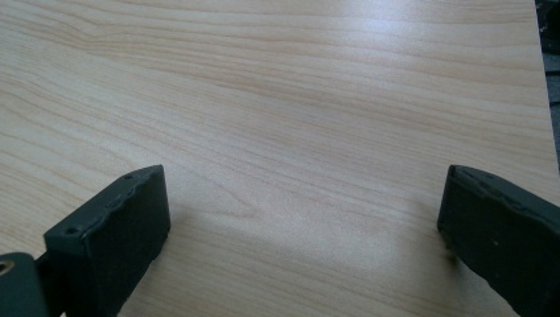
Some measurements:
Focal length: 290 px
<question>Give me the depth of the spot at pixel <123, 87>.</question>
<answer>The spot at pixel <123, 87> sits about 5.0 in away.</answer>
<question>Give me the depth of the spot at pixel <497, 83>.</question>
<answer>The spot at pixel <497, 83> sits about 5.0 in away.</answer>
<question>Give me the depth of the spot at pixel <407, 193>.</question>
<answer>The spot at pixel <407, 193> sits about 4.1 in away.</answer>
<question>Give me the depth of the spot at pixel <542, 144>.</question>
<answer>The spot at pixel <542, 144> sits about 4.4 in away.</answer>
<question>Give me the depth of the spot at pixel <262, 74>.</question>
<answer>The spot at pixel <262, 74> sits about 5.1 in away.</answer>
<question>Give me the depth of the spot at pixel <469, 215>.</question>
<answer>The spot at pixel <469, 215> sits about 2.8 in away.</answer>
